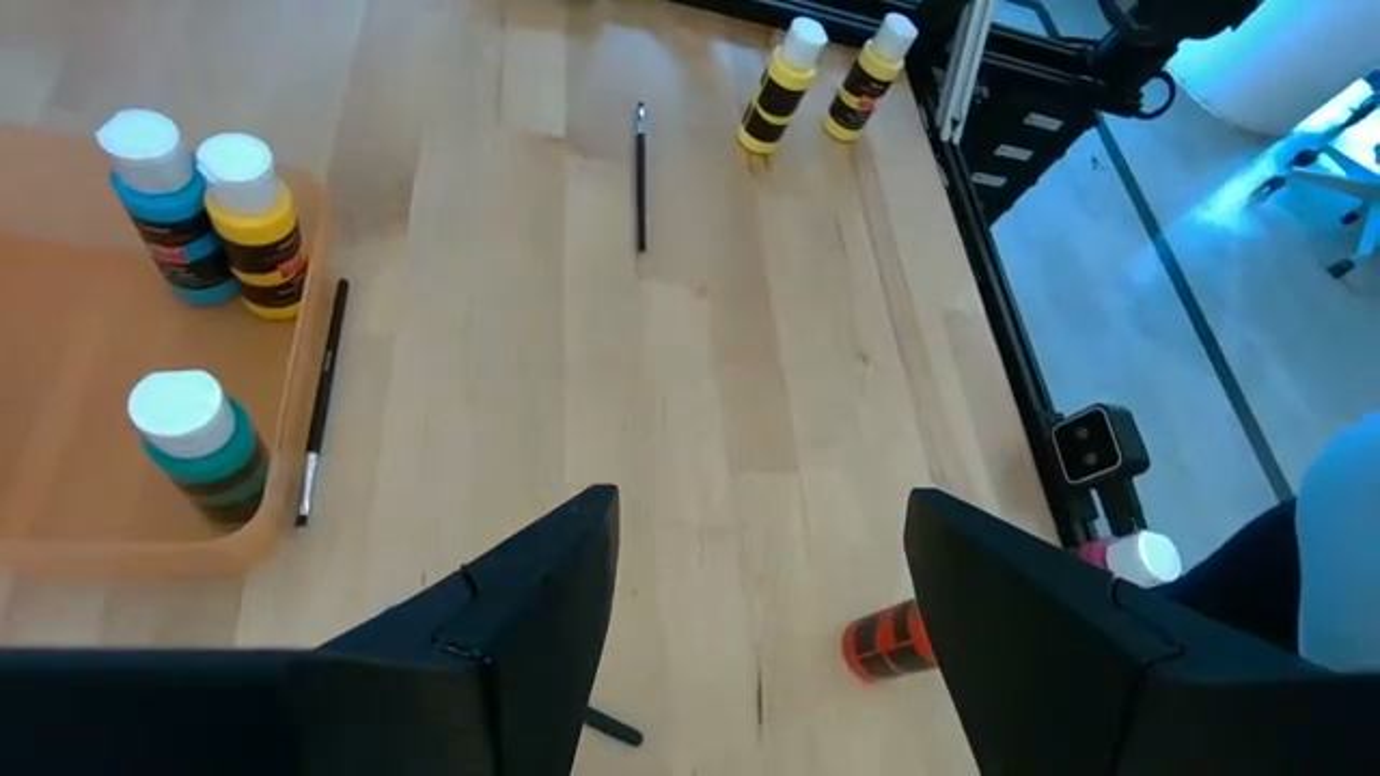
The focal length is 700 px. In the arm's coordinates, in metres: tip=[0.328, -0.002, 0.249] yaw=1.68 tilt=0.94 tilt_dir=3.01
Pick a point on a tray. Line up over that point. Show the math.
Tray: pixel (98, 326)
Spot straight below the gripper: (548, 717)
Offset right in the picture ≈ -0.236 m
Offset up in the picture ≈ 0.163 m
Picture right, in the arm's axes = (cos(yaw), sin(yaw)) = (cos(1.68), sin(1.68)) = (-0.109, 0.994)
Picture up, in the arm's axes = (-sin(yaw), cos(yaw)) = (-0.994, -0.109)
Move = offset right × picture right + offset up × picture up = -0.236 × (-0.109, 0.994) + 0.163 × (-0.994, -0.109) = (-0.136, -0.252) m
Target = tip + move = (0.328, -0.002) + (-0.136, -0.252) = (0.192, -0.254) m
Length of the move = √((-0.136)² + (-0.252)²) = 0.286 m
Lined up before the move (within 0.02 m)? 0.286 ≥ 0.02, so no
